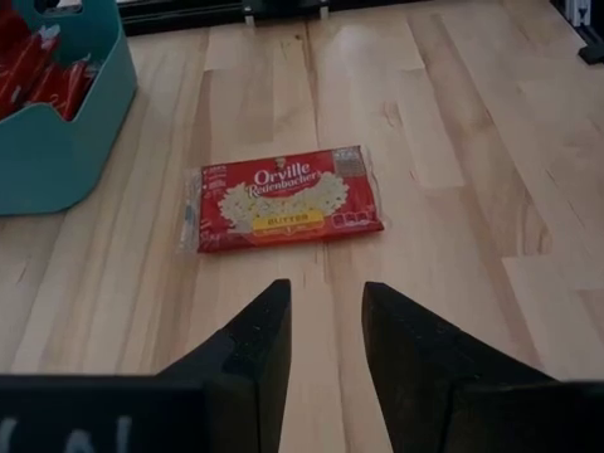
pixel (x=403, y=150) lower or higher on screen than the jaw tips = higher
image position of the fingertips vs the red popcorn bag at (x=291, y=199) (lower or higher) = lower
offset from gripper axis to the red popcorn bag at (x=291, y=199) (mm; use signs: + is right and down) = [-15, 44]
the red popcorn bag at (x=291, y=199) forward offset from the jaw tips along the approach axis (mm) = 259
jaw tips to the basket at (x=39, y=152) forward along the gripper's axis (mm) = 250
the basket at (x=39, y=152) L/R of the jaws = left
